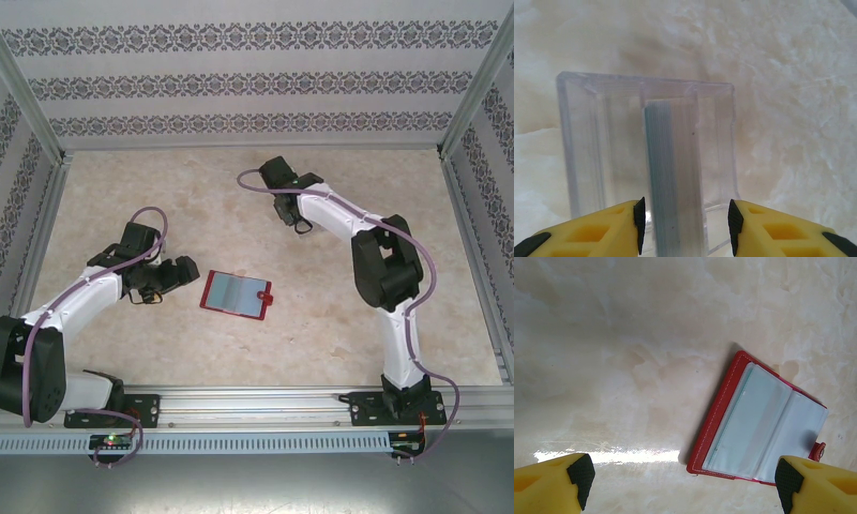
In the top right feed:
1. distance from camera to the card holder at pixel (583, 144), in cm? A rough figure will do.
The depth of the card holder at pixel (583, 144) is 14cm.
2. What's farther from the viewpoint: the surface at (586, 226) or the surface at (582, 48)?
Out of the surface at (586, 226) and the surface at (582, 48), the one further from the camera is the surface at (582, 48).
3. Is the surface at (531, 94) further back in the scene than the surface at (818, 121)? True or false?
False
4. Estimate the camera's range to the surface at (583, 10). In cm, please. A rough figure will do.
The range from the camera to the surface at (583, 10) is 14cm.
5. camera to the surface at (624, 98) distance pls
In cm, please. A rough figure will do.
The scene depth at the surface at (624, 98) is 15cm.
6. What's the z-distance of the surface at (528, 30) from the camera, in cm? A rough figure will do.
The surface at (528, 30) sits 13cm from the camera.
7. Give me the direct distance from the surface at (586, 226) to the card holder at pixel (583, 144). In cm, please. A rough figure will do.
The distance from the surface at (586, 226) to the card holder at pixel (583, 144) is 8cm.
